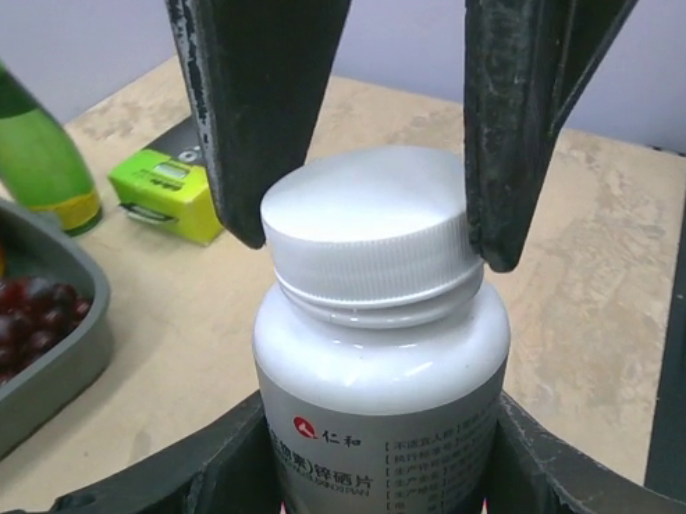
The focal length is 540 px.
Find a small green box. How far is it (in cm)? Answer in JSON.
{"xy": [162, 186], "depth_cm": 48.5}
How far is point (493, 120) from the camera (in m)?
0.07
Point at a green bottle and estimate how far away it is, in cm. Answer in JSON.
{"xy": [35, 159], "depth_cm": 45.8}
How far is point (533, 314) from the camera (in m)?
0.47
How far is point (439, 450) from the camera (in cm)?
9.7
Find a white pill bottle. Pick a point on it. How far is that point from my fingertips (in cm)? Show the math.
Where the fingertips would meet: at (386, 399), depth ~ 14.8 cm
White pill bottle: at (381, 332), depth ~ 8.6 cm
Forward = object depth - fingertip depth = 8.6 - 14.8 = -6.2 cm
Right of the fingertips ~ 0.3 cm
Down from the fingertips ~ -2.1 cm
Distance = sqrt(forward**2 + right**2 + down**2) = sqrt((-6.2)**2 + 0.3**2 + (-2.1)**2) = 6.6 cm
